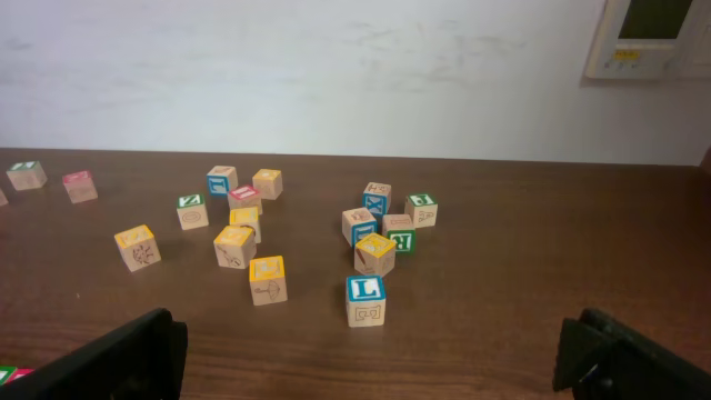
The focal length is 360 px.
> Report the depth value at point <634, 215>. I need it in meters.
Somewhere near 0.48 meters.
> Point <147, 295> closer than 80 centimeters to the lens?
Yes.
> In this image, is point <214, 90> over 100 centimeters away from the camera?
No.
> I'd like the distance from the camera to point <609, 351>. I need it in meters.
Close to 0.08 meters.
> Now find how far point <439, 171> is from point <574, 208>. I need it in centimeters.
Estimated: 20 centimeters.
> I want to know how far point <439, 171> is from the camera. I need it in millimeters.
About 590 millimeters.
